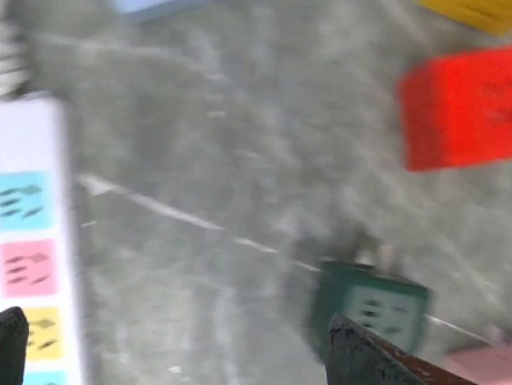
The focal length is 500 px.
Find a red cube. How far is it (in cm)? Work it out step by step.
Location: (478, 111)
Endpoints: (471, 53), (487, 160)
Span in pixels = √((487 - 471)² + (160 - 53)²) = 108 px
True span ≈ 5.6 cm
Depth = focal length × true span / span in pixels = 500 × 5.6 / 108 = 25.9 cm
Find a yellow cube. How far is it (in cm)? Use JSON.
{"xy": [492, 5], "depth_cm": 27.6}
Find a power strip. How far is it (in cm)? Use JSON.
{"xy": [1, 150], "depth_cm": 30.1}
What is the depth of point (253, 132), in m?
0.326
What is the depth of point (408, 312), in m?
0.280
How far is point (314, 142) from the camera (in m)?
0.325
